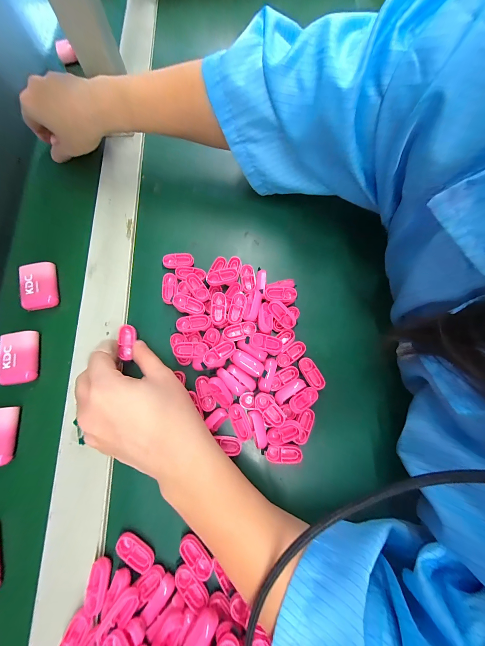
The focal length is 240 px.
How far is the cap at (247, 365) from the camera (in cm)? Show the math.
Endpoints: (232, 354), (262, 373)
True size ≈ 3.5 cm
Apparent size = √((262 − 232)² + (373 − 354)²) = 36 px
Depth = focal length × true size / apparent size = 240 × 3.5 / 36 = 23.3 cm
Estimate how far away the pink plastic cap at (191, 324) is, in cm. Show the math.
Endpoints: (176, 325), (211, 322)
True size ≈ 3.6 cm
Apparent size = √((211 − 176)² + (325 − 322)²) = 35 px
Depth = focal length × true size / apparent size = 240 × 3.6 / 35 = 24.7 cm
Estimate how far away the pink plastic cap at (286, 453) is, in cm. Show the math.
Endpoints: (265, 454), (302, 454)
True size ≈ 3.5 cm
Apparent size = 302 − 265 = 37 px
Depth = focal length × true size / apparent size = 240 × 3.5 / 37 = 22.7 cm
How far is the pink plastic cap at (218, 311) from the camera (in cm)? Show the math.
Endpoints: (218, 291), (218, 327)
True size ≈ 3.8 cm
Apparent size = 327 − 291 = 36 px
Depth = focal length × true size / apparent size = 240 × 3.8 / 36 = 25.3 cm
